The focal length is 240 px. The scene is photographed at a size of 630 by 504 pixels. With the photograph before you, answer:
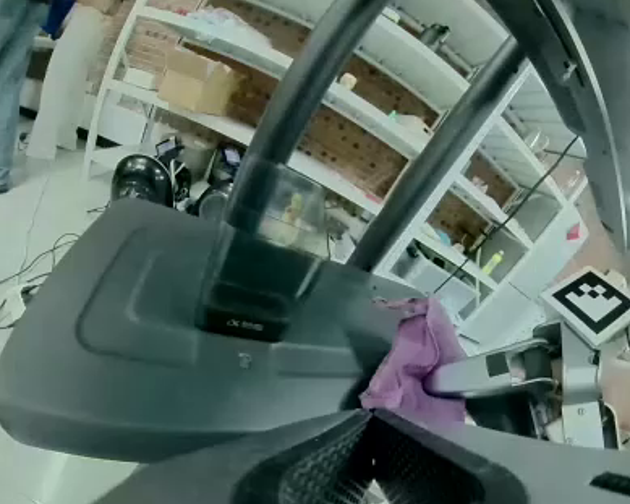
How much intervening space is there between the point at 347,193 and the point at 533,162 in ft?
3.94

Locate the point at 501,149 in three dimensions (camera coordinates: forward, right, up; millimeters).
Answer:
(1440, 1294, 803)

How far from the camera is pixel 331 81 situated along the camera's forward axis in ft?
0.85

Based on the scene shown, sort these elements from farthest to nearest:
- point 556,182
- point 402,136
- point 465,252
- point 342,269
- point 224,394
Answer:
1. point 465,252
2. point 556,182
3. point 402,136
4. point 342,269
5. point 224,394

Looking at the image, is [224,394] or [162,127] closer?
[224,394]

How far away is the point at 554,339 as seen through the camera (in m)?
0.12

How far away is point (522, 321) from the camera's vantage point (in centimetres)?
181.6

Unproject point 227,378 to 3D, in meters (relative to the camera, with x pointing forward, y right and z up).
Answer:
(0.140, -0.057, -0.076)

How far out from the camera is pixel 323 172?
131.8 centimetres

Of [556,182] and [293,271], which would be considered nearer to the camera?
[293,271]

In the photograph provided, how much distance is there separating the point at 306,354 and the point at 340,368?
1.24 inches

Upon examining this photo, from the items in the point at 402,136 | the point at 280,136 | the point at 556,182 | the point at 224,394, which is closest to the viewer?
the point at 224,394

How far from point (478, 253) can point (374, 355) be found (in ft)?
7.39

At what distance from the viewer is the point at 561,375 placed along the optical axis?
0.11 metres

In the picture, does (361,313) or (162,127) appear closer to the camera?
(361,313)

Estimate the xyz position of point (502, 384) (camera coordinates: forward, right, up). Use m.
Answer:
(0.130, 0.136, -0.095)

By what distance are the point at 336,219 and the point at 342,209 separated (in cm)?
13.5

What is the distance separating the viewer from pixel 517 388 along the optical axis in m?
0.12

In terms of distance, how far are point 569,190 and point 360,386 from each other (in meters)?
2.16

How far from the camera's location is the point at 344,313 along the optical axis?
25.9 cm

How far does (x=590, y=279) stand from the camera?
0.413ft

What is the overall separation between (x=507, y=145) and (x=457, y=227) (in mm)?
884

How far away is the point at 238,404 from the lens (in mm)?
128
